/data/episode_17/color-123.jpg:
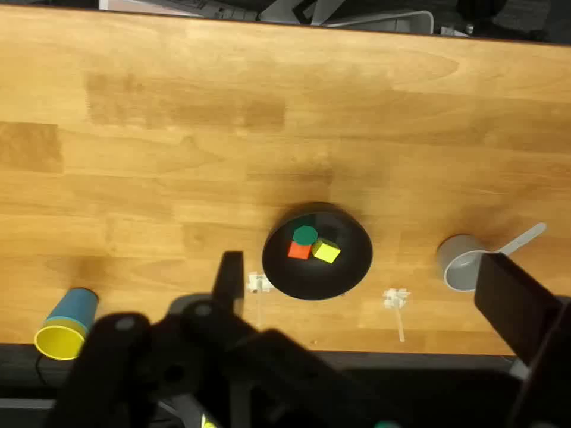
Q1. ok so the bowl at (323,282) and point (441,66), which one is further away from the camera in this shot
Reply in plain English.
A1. In this photo, of the bowl at (323,282) and point (441,66), the more distant one is the bowl at (323,282).

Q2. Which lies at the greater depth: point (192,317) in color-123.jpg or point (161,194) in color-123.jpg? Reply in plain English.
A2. Measured from the camera, the farther of point (192,317) in color-123.jpg and point (161,194) in color-123.jpg is point (161,194) in color-123.jpg.

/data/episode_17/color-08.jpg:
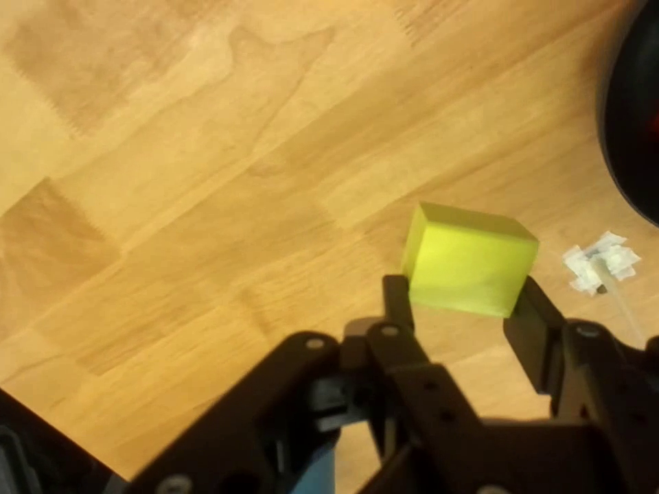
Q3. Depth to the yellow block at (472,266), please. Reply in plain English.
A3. The yellow block at (472,266) lies at roughly 15.0cm from the camera.

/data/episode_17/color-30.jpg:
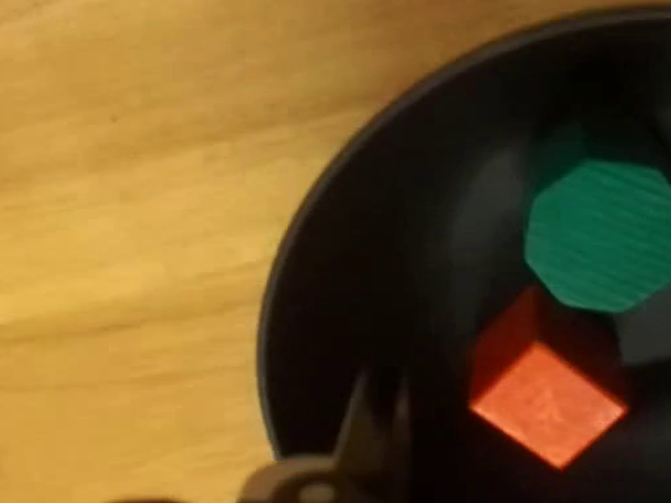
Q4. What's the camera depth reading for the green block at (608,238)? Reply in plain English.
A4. The camera sees the green block at (608,238) at a depth of 21.2cm.

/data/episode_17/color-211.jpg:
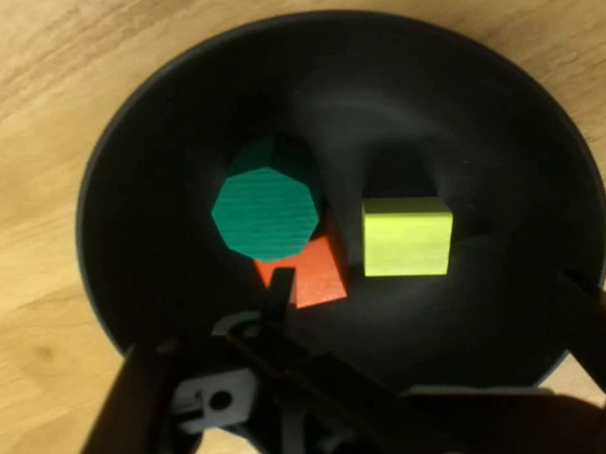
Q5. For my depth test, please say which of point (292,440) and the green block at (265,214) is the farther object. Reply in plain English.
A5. Seen from the camera, of point (292,440) and the green block at (265,214) the further one is the green block at (265,214).

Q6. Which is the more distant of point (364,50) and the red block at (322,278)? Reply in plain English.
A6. In terms of distance to the camera, between point (364,50) and the red block at (322,278) the larger belongs to the red block at (322,278).

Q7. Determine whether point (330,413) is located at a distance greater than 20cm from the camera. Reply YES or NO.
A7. NO.

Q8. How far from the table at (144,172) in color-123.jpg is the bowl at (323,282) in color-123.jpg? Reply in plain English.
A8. The segment joining the bowl at (323,282) in color-123.jpg and the table at (144,172) in color-123.jpg has a length of 34.3cm.

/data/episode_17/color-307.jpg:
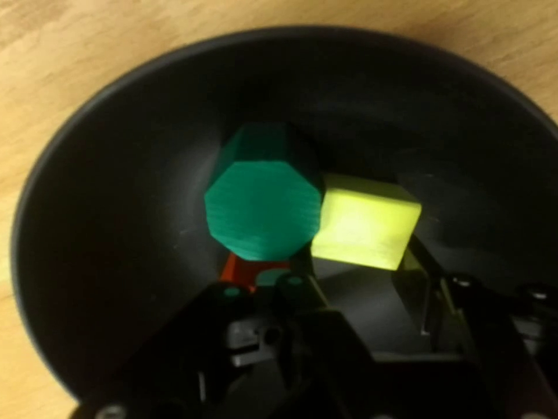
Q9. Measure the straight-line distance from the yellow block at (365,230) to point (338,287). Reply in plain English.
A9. The vector from the yellow block at (365,230) to point (338,287) has a length of 5.7cm.

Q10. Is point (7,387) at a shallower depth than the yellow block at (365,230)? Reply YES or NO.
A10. NO.

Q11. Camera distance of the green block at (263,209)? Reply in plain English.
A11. From the viewpoint of this photo, the green block at (263,209) is 13.8cm away.

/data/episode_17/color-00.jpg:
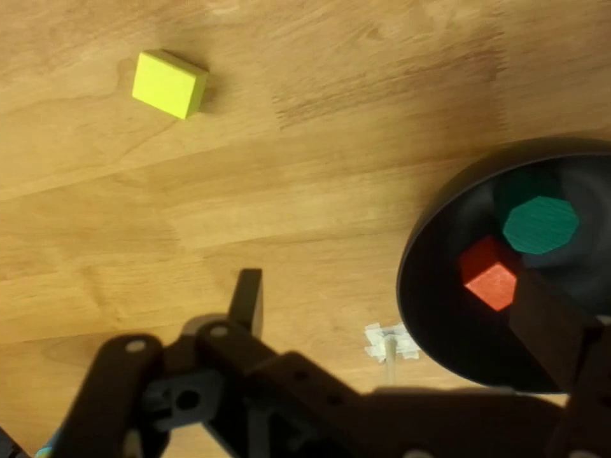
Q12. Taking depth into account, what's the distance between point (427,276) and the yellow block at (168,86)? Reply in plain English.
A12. The actual distance between point (427,276) and the yellow block at (168,86) is close to 20.4cm.

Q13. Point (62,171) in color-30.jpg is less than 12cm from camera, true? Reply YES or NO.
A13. NO.

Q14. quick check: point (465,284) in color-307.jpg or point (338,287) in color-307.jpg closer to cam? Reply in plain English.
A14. Looking at point (465,284) in color-307.jpg and point (338,287) in color-307.jpg, what sits nearer the lens is point (465,284) in color-307.jpg.

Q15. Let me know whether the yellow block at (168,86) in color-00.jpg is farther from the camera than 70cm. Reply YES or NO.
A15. NO.

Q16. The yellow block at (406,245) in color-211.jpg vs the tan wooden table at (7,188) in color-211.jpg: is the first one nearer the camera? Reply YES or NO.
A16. YES.

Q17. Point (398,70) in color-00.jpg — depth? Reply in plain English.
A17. Point (398,70) in color-00.jpg is at a depth of 27.2cm.

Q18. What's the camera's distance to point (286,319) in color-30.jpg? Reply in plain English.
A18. Relative to the camera, point (286,319) in color-30.jpg sits at a depth of 21.8cm.

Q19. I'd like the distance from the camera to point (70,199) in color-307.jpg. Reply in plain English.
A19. From the lens, point (70,199) in color-307.jpg is about 13.5cm away.

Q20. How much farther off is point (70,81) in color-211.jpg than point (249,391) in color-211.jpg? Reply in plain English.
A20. The offset in depth of point (70,81) in color-211.jpg relative to point (249,391) in color-211.jpg is 8.1cm.

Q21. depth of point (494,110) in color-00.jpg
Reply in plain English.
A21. Point (494,110) in color-00.jpg sits 27.5cm from the camera.

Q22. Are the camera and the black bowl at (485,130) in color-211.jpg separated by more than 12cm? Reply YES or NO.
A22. YES.

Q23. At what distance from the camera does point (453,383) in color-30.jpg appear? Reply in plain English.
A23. Point (453,383) in color-30.jpg sits 27.3cm from the camera.

